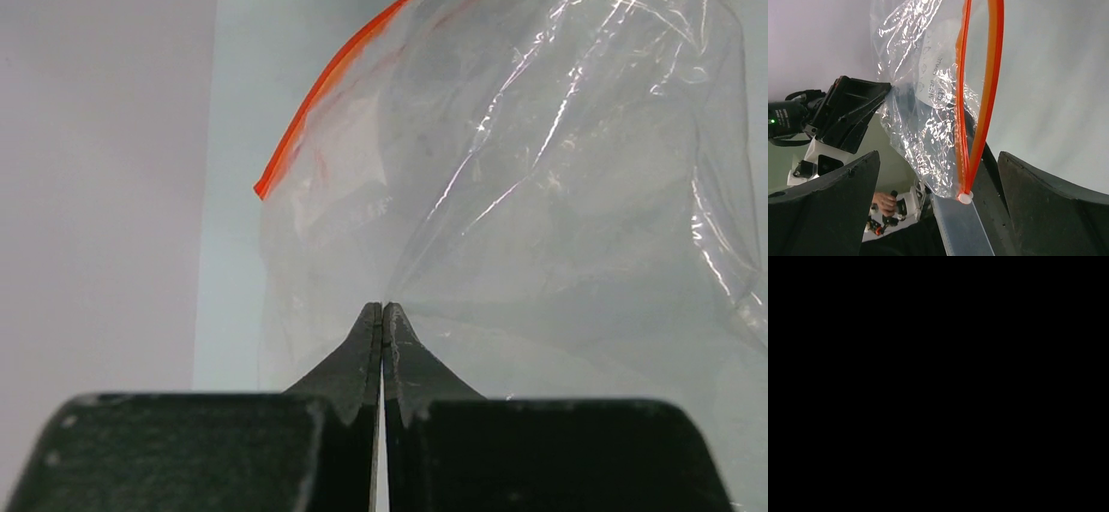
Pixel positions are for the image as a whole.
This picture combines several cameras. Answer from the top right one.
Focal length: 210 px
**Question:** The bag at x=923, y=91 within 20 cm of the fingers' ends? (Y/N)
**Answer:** Y

